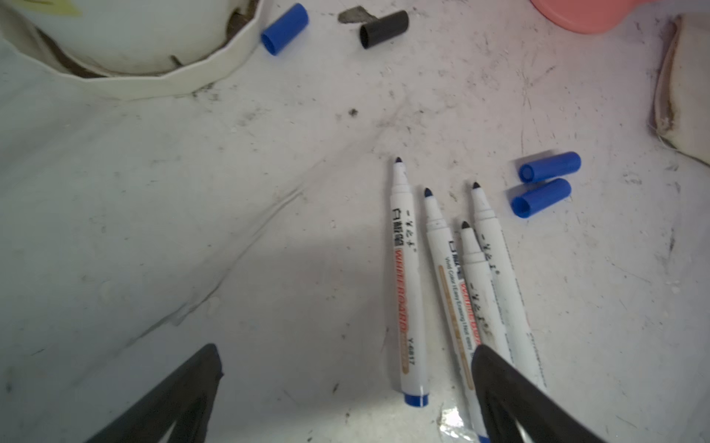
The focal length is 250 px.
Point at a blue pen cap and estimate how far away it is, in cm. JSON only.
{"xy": [526, 205], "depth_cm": 15.7}
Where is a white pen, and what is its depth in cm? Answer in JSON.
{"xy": [408, 283], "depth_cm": 13.5}
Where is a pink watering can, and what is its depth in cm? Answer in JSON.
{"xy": [580, 16], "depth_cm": 19.8}
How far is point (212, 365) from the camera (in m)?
0.09
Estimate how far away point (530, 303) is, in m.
0.15
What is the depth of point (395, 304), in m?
0.14
